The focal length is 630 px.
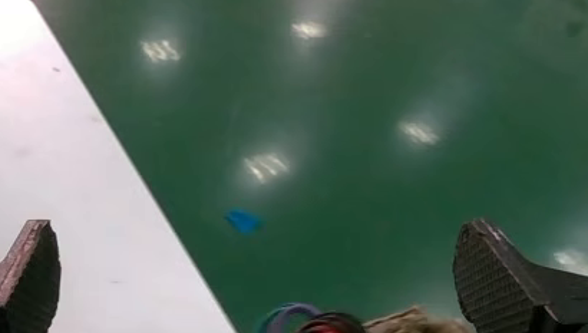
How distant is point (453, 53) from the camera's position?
2592 mm

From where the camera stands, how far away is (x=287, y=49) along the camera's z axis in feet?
7.477

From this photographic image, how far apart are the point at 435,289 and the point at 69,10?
1497 millimetres

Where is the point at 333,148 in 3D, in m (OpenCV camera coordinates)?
(0.110, -0.051, 1.905)

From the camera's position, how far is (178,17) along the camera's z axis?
225.6cm

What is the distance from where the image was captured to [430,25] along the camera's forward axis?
2738 millimetres

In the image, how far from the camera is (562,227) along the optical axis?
192.2cm

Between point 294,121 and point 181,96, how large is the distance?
355 mm

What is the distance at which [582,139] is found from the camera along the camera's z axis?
2.351m

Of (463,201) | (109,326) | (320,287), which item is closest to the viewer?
(109,326)

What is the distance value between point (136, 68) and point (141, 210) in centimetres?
143.2

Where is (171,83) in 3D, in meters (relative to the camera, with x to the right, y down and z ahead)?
(-0.386, -0.256, 1.935)

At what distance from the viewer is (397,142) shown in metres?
2.013

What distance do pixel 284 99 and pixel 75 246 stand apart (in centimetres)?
151.4

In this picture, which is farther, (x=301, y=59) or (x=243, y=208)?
(x=301, y=59)

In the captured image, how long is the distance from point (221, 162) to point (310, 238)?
33.2cm

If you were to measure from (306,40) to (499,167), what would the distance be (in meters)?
0.816

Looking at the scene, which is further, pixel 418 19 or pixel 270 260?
pixel 418 19

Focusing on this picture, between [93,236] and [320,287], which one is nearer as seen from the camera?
[93,236]

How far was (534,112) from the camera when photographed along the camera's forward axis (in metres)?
2.404

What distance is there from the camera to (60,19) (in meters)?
2.065

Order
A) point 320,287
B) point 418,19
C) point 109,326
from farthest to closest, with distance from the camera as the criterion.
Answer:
point 418,19 > point 320,287 > point 109,326

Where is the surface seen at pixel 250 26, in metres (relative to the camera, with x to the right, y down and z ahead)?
(-0.169, -0.512, 2.334)
